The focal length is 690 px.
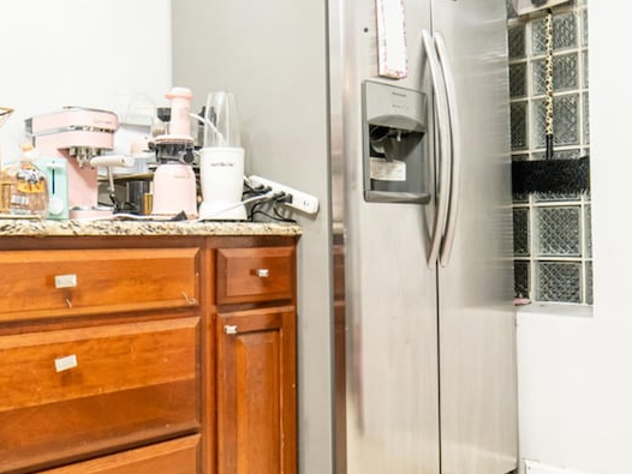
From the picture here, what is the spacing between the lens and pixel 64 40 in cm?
208

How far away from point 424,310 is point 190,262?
2.31 ft

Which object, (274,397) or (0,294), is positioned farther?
(274,397)

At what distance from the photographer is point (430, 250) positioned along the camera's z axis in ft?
6.37

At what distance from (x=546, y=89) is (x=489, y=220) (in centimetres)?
57

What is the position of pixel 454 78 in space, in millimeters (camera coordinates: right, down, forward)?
(420, -480, 2074)

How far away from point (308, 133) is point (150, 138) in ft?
1.46

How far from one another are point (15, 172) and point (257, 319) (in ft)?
2.14

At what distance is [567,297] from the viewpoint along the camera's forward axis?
238 cm

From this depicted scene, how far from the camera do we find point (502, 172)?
2.26 metres

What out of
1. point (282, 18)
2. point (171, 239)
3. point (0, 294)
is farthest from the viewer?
point (282, 18)

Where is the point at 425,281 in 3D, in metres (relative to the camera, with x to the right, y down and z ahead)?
(0.31, 0.13, 1.94)

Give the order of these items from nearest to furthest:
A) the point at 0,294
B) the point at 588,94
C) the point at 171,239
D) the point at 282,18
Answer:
the point at 0,294
the point at 171,239
the point at 282,18
the point at 588,94

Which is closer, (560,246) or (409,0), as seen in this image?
(409,0)

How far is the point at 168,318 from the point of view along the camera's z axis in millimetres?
1544

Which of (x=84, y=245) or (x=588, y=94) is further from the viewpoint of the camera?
(x=588, y=94)

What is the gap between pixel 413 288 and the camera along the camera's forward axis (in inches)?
74.8

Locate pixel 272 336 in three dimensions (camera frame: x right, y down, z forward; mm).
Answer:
(-112, 255, 1763)

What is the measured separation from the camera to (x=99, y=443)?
1411 mm

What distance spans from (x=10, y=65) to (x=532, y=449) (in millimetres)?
1997

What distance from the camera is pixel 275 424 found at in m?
1.75

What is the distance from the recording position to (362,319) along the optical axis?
1758 millimetres

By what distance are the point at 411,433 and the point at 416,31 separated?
1121 mm
